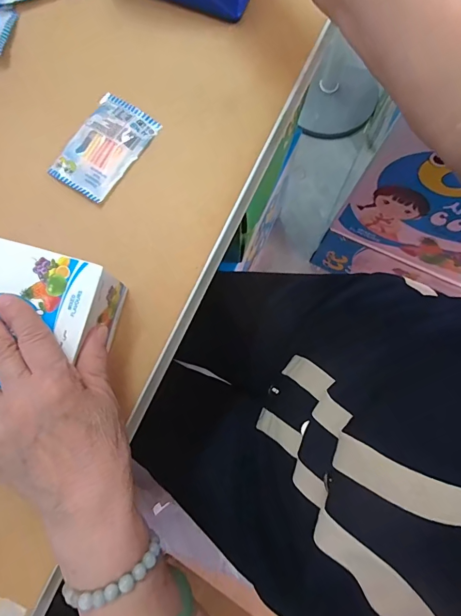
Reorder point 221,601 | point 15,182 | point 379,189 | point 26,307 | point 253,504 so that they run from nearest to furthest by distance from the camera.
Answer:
1. point 26,307
2. point 15,182
3. point 253,504
4. point 221,601
5. point 379,189

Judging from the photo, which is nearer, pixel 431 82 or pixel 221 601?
pixel 431 82

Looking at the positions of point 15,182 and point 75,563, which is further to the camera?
point 15,182

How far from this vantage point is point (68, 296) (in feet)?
0.907

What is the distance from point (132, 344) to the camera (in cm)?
34.5

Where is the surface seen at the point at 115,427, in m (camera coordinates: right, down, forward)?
(-0.078, 0.081, 0.260)

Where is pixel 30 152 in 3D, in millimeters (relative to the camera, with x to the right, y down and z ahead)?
(-197, -154, 378)

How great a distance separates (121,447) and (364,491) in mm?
160

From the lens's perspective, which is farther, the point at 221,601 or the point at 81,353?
the point at 221,601

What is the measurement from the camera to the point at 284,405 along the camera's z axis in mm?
393

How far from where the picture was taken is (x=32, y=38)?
0.399 m

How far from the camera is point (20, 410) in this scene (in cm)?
23.3

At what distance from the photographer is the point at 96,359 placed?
27.9 cm

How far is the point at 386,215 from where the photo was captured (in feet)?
2.181

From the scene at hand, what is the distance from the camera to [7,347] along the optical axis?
0.836ft

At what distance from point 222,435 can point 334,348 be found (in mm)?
192

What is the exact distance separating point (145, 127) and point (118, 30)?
0.119 m

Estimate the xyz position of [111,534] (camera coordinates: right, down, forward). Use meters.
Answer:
(-0.074, 0.140, 0.238)

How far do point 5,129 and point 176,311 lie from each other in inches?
10.04

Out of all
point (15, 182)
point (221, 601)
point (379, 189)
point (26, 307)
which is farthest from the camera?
point (379, 189)

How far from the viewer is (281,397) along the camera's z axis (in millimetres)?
402

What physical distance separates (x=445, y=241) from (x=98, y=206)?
0.579 metres

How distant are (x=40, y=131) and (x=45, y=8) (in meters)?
0.141
